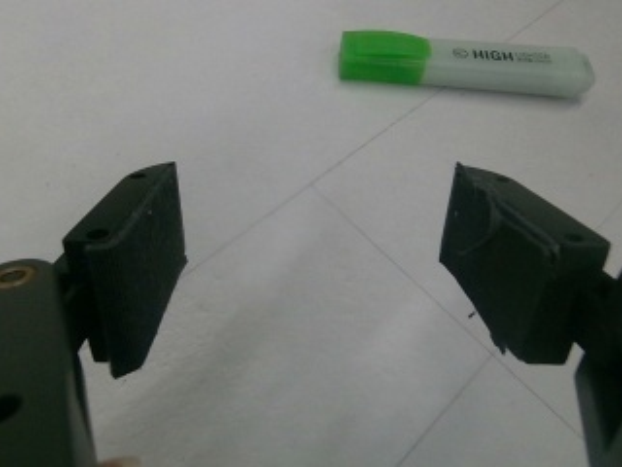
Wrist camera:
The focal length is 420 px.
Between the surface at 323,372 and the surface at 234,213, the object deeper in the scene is the surface at 234,213.
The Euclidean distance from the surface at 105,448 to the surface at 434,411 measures 10.3 centimeters.
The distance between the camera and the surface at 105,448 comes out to 12.3 centimeters.
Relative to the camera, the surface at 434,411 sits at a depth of 13.9 centimeters.
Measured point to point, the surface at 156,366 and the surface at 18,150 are 11.2 centimeters apart.
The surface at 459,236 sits 10.8 centimeters from the camera.
